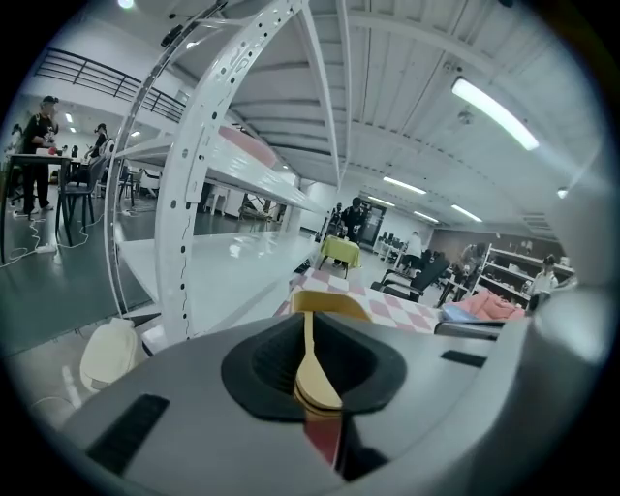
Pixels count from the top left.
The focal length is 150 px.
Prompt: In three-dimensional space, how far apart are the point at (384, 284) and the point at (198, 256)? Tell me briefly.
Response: Roughly 138.6 cm.

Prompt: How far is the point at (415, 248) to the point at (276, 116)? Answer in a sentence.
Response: They're about 454.6 cm apart.

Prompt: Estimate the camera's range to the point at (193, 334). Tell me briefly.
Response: Roughly 21.1 cm from the viewpoint.

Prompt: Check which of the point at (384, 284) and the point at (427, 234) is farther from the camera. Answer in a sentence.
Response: The point at (427, 234) is further.

